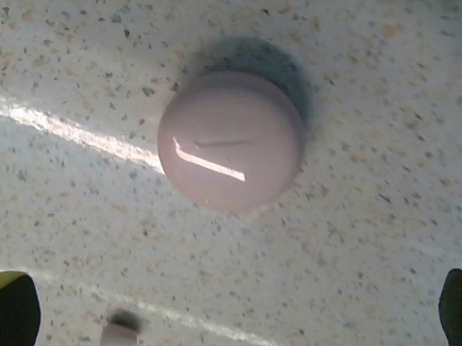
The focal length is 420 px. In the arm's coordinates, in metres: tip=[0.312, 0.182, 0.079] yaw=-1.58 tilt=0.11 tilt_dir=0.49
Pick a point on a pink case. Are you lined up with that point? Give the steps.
Pink case: at (229, 142)
Going straight down, the gripper lands at: (244, 190)
Error right in the picture ≈ -0.005 m
Error up in the picture ≈ 0.017 m
Picture right, in the arm's axes = (cos(yaw), sin(yaw)) = (cos(-1.58), sin(-1.58)) = (-0.009, -1.000)
Picture up, in the arm's axes = (-sin(yaw), cos(yaw)) = (1.000, -0.009)
Move = error right × picture right + error up × picture up = -0.005 × (-0.009, -1.000) + 0.017 × (1.000, -0.009) = (0.017, 0.005) m
Goal = tip + move = (0.312, 0.182) + (0.017, 0.005) = (0.329, 0.187) m
Distance to move = √(0.017² + 0.005²) = 0.018 m
Lined up (within 0.02 m)? 0.018 < 0.02, so yes
